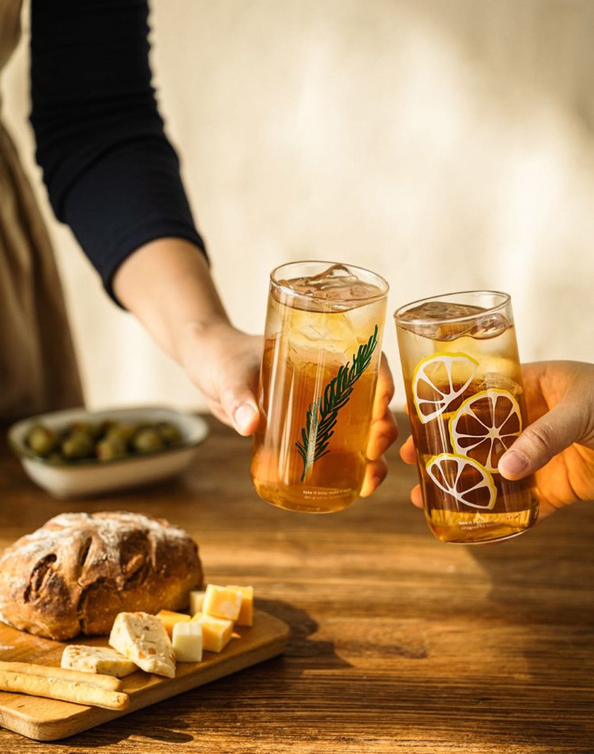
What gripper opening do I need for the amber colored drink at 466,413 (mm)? 66
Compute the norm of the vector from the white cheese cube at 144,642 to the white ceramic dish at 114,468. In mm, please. 322
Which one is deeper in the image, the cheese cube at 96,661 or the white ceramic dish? white ceramic dish
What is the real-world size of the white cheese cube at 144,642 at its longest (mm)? 50
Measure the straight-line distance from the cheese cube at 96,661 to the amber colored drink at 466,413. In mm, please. 268
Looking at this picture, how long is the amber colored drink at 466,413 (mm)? 145
